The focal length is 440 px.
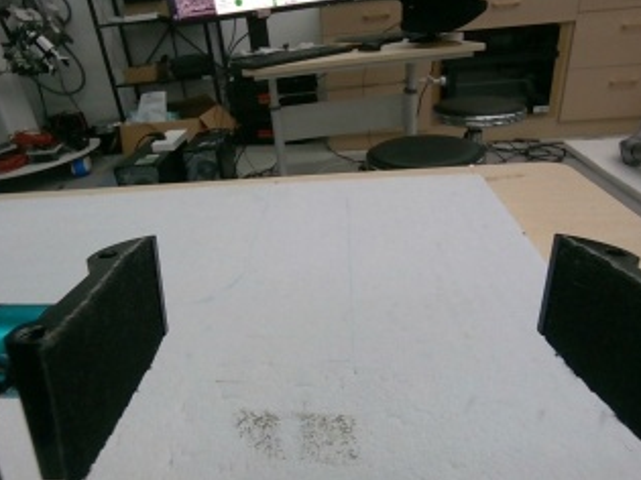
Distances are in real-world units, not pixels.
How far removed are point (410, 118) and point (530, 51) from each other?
1165mm

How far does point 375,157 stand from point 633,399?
1.167 metres

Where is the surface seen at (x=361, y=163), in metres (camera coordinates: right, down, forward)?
(0.227, -0.433, 2.521)

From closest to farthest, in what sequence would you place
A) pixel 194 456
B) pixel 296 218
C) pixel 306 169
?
pixel 194 456
pixel 296 218
pixel 306 169

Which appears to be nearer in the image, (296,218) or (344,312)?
(344,312)

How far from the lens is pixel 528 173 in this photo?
0.467 meters

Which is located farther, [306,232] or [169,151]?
[169,151]

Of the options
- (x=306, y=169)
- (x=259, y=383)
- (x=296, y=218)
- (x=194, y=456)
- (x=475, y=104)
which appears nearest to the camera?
(x=194, y=456)

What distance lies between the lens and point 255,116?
2.884 metres

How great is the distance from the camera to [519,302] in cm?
24.7

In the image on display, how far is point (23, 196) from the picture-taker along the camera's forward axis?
1.548 feet

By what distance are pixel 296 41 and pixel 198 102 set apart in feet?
2.468

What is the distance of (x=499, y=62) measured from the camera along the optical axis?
8.528 feet

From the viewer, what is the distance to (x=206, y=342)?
9.28 inches

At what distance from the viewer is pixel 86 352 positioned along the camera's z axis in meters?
0.067

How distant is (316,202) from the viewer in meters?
0.392

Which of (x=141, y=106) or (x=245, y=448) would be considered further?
(x=141, y=106)

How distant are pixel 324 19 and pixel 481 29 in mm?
882

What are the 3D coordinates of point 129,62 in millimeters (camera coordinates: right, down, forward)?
(-1440, -1339, 3258)

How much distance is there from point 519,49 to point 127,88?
2.615m

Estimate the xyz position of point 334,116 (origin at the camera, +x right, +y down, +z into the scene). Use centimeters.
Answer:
(6.1, -54.9, 197.5)

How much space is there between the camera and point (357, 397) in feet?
0.641

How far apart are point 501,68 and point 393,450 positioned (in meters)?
2.863
